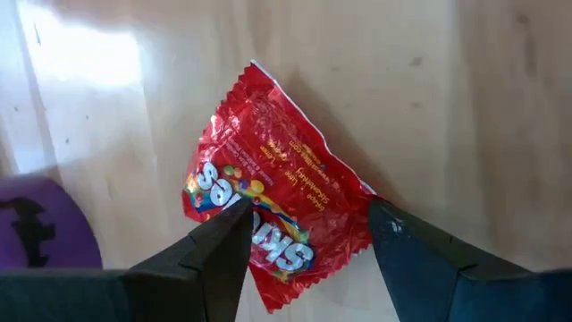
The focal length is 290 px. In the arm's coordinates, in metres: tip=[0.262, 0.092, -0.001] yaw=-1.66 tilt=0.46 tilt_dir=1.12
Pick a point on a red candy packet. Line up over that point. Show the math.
Red candy packet: pixel (264, 160)
Going straight down, the gripper lands at: (314, 214)
Gap right in the image: about -0.017 m
Gap up in the image: about 0.021 m
Image right, in the arm's axes = (cos(yaw), sin(yaw)) = (cos(-1.66), sin(-1.66)) = (-0.089, -0.996)
Image up, in the arm's axes = (-sin(yaw), cos(yaw)) = (0.996, -0.089)
Move = gap right * image right + gap up * image up = -0.017 * (-0.089, -0.996) + 0.021 * (0.996, -0.089) = (0.022, 0.015) m
Target = tip + move = (0.262, 0.092) + (0.022, 0.015) = (0.284, 0.107) m
Distance to move = sqrt(0.022^2 + 0.015^2) = 0.027 m
Lined up before moving (within 0.02 m)? 0.027 >= 0.02, so no
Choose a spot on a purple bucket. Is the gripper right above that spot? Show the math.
Purple bucket: pixel (46, 233)
Going straight down, the gripper lands at: (314, 214)
Gap right in the image: about -0.155 m
Gap up in the image: about -0.031 m
Image right, in the arm's axes = (cos(yaw), sin(yaw)) = (cos(-1.66), sin(-1.66)) = (-0.089, -0.996)
Image up, in the arm's axes = (-sin(yaw), cos(yaw)) = (0.996, -0.089)
Move = gap right * image right + gap up * image up = -0.155 * (-0.089, -0.996) + (-0.031) * (0.996, -0.089) = (-0.017, 0.157) m
Target = tip + move = (0.262, 0.092) + (-0.017, 0.157) = (0.245, 0.249) m
Distance to move = sqrt((-0.017)^2 + 0.157^2) = 0.158 m
Lined up (within 0.02 m)? 0.158 >= 0.02, so no
